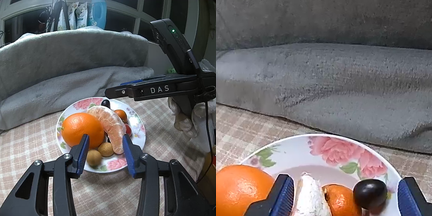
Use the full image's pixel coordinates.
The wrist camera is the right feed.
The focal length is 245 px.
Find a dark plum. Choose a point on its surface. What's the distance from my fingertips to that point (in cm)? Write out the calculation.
Where the fingertips would meet: pixel (344, 187), depth ≈ 12.9 cm
Dark plum: pixel (370, 193), depth ≈ 16.3 cm
Ahead = object depth - fingertip depth = 16.3 - 12.9 = 3.4 cm
Right of the fingertips ≈ 1.8 cm
Down from the fingertips ≈ 1.5 cm
Total distance = √(ahead² + right² + down²) = √(3.4² + 1.8² + 1.5²) = 4.1 cm
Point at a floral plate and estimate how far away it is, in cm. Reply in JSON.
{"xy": [341, 146], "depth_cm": 20.7}
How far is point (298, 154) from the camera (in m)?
0.22
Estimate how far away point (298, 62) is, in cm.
24.5
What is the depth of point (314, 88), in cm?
24.4
